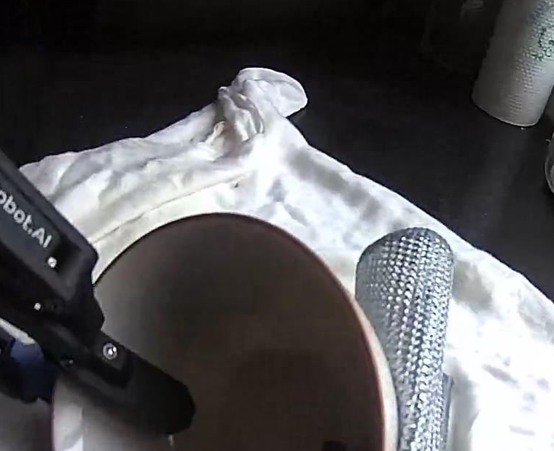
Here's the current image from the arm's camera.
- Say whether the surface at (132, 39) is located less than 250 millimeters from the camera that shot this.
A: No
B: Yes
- A
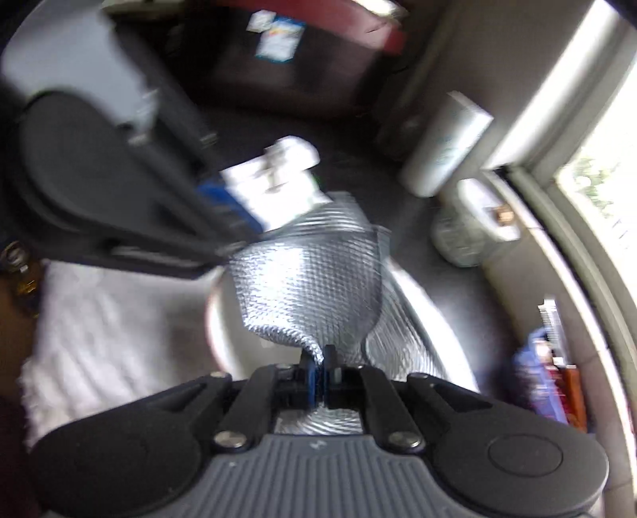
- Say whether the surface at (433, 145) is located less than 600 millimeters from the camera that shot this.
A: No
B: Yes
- B
